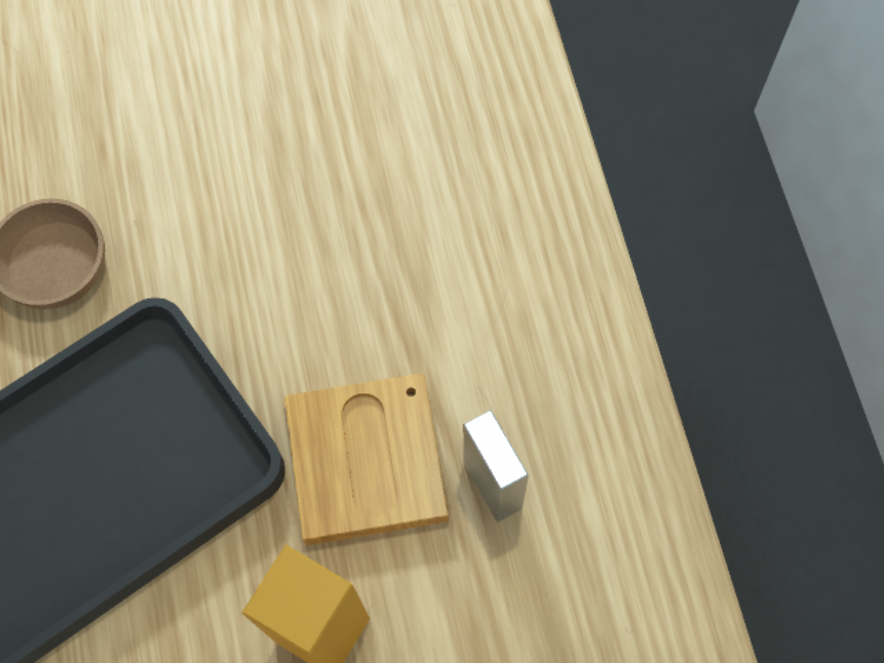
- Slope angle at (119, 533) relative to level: 0 deg
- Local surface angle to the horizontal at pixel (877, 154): 90 deg
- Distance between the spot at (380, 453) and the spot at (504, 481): 0.09m
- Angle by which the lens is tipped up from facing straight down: 21 deg
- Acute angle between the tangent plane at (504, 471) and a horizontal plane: 0 deg
